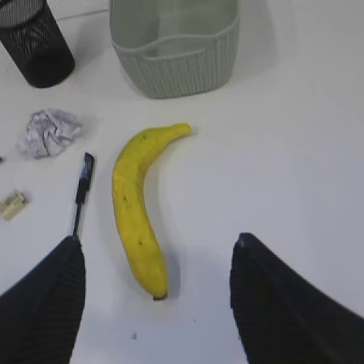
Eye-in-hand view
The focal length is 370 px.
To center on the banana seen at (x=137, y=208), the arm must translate left.
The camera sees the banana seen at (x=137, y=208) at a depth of 36.5 cm.
